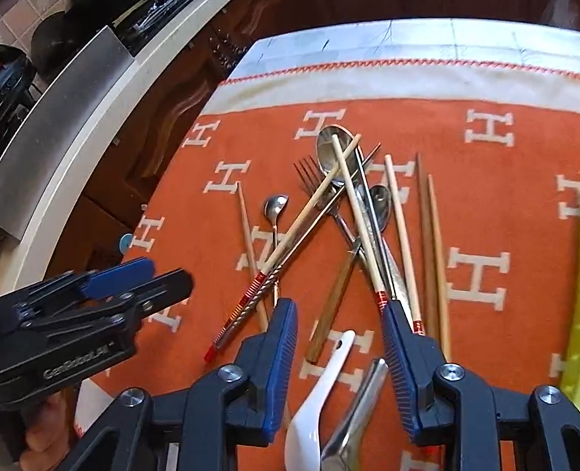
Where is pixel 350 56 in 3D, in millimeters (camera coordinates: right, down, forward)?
(89, -286, 467)

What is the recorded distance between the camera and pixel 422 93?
0.366m

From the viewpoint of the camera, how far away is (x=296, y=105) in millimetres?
449

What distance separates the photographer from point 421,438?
2.58 inches

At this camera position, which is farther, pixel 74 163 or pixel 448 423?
pixel 74 163

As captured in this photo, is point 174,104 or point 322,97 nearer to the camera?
point 322,97

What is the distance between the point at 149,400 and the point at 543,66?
53.0 cm

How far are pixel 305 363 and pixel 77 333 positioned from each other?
19.0 cm

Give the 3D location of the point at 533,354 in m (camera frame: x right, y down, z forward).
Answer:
(0.186, 0.097, 0.195)

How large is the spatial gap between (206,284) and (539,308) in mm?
331

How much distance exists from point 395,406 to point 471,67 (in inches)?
16.57

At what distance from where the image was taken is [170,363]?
0.331 metres

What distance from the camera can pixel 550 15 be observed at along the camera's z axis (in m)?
0.631

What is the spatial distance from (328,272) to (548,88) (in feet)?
1.194

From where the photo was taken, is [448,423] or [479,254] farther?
[479,254]

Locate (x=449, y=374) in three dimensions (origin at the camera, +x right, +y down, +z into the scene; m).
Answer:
(0.040, 0.037, 0.073)

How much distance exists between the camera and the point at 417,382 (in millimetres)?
75

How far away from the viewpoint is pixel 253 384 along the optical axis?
8.1 centimetres

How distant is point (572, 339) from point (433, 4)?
111.1 centimetres

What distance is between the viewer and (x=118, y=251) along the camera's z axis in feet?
1.718

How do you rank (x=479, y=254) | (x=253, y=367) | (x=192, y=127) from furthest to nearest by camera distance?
1. (x=192, y=127)
2. (x=479, y=254)
3. (x=253, y=367)

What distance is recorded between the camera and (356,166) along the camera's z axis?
335 mm

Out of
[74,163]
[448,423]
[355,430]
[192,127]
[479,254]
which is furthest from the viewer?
[192,127]
